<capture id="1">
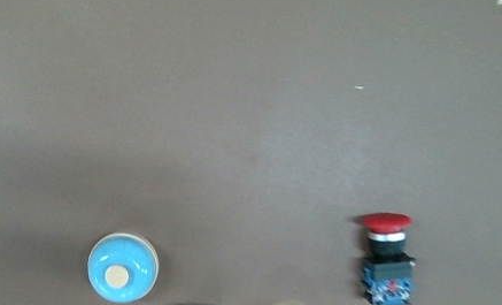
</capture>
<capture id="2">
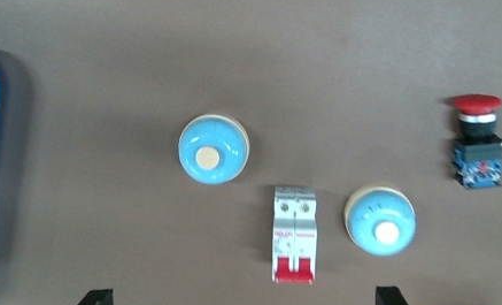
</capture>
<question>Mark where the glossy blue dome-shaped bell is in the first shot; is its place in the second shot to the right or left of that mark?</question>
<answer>right</answer>
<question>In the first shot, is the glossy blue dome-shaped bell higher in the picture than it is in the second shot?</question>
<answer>no</answer>
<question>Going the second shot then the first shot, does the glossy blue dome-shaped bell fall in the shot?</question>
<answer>yes</answer>
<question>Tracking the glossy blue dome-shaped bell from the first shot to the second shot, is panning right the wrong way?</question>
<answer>no</answer>
